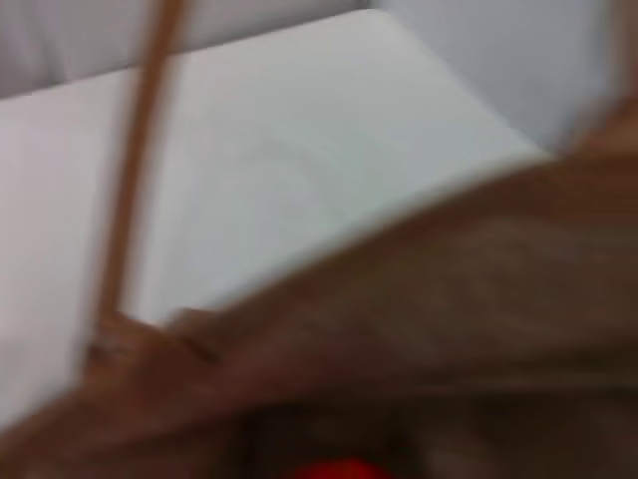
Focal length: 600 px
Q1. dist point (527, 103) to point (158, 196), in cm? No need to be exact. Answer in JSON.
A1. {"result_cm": 35}

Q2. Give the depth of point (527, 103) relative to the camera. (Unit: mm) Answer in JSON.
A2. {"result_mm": 559}

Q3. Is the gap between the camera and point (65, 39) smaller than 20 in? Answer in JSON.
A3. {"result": false}

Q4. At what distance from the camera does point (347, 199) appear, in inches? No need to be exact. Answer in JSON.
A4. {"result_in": 21}

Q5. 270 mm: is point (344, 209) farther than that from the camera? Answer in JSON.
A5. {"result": true}

